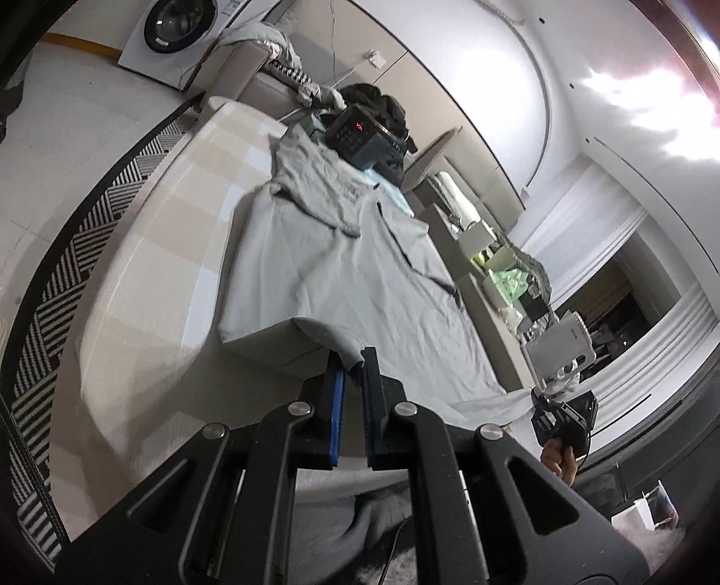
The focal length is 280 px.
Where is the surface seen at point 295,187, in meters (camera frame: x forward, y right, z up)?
(0.433, -0.095, 0.160)

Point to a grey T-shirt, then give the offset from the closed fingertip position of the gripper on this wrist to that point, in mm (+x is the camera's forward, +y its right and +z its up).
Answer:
(360, 275), offset (304, 10, 50)

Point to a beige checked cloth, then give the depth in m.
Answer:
(171,252), 0.217 m

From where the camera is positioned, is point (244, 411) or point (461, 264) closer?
point (244, 411)

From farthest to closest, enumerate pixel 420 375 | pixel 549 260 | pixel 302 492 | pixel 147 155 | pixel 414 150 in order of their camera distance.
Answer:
pixel 549 260
pixel 414 150
pixel 147 155
pixel 420 375
pixel 302 492

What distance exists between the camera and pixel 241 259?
0.269 metres

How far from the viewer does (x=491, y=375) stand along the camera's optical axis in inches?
23.45

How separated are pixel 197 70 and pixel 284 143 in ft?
5.431

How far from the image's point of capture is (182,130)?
116.8cm

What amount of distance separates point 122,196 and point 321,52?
1.988m

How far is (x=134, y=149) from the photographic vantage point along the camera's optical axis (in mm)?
846

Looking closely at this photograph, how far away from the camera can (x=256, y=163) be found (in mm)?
425

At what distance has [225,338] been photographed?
0.208m

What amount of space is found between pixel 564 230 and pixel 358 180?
13.348ft

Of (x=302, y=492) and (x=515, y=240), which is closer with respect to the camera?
(x=302, y=492)

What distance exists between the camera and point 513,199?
11.801 ft

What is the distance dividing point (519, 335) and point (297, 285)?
0.914m

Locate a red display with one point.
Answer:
[358,126]

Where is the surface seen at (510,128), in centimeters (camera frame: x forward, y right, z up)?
(278.9, 202.5, 203.3)

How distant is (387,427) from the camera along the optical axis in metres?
0.074
